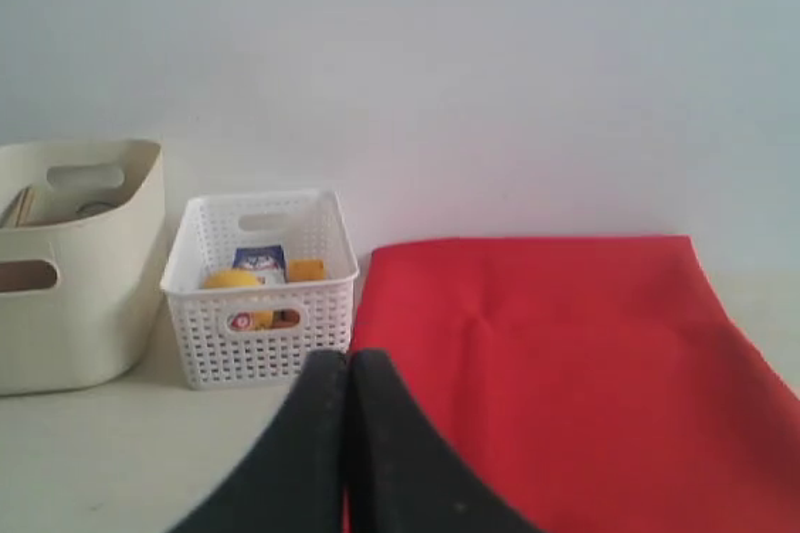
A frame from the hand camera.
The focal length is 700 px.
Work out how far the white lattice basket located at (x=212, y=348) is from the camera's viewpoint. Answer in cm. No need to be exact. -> 51 cm
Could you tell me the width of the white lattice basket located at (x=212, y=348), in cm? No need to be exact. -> 13 cm
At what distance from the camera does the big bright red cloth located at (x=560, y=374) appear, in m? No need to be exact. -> 0.53 m
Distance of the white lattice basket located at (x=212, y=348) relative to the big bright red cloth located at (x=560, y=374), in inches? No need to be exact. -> 10 in
